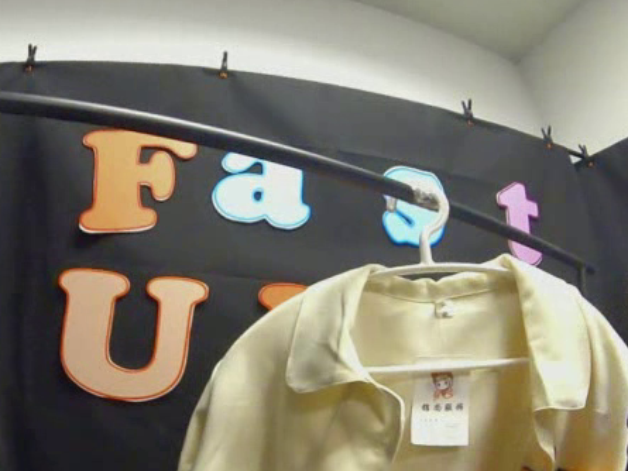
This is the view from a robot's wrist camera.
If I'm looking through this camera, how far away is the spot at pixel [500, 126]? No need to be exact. About 53 in.
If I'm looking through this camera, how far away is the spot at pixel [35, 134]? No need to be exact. About 36 in.
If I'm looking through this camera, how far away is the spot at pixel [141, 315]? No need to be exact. About 34 in.
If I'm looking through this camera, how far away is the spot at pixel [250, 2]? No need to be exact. About 83 in.
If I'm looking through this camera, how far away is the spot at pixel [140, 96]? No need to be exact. About 43 in.
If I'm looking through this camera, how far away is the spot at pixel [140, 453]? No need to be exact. About 31 in.
